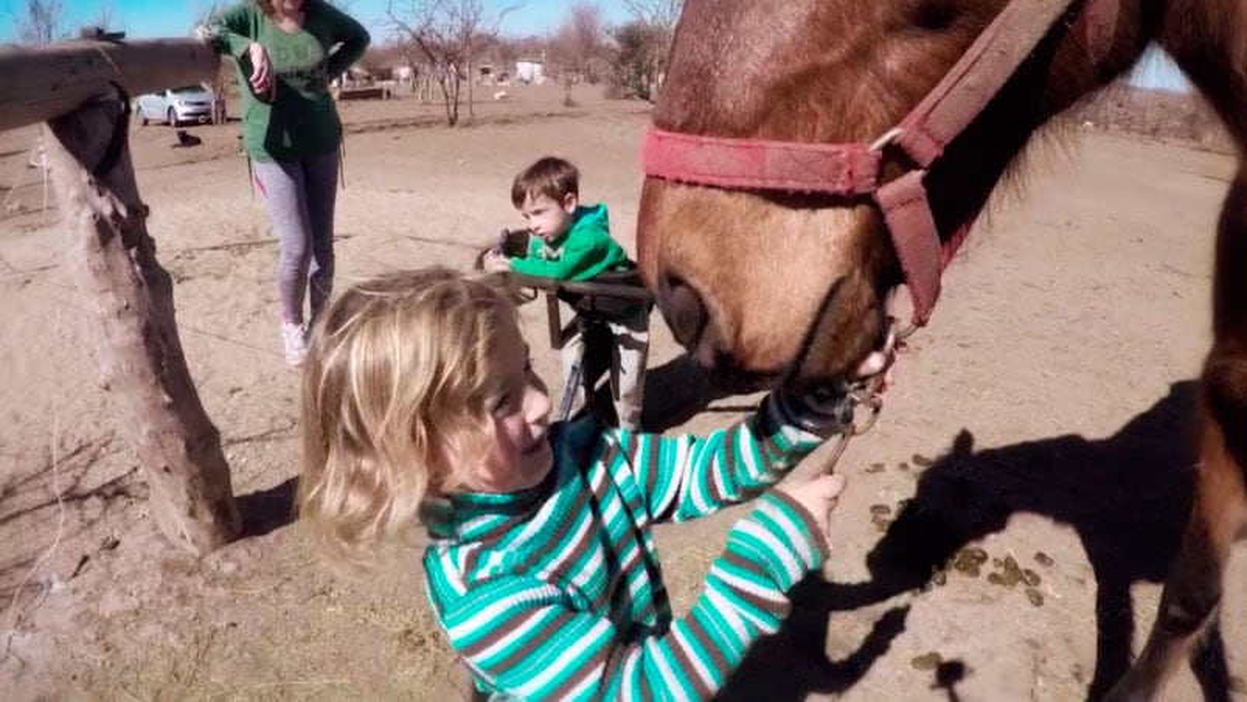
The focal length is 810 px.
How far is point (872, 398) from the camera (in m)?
1.333
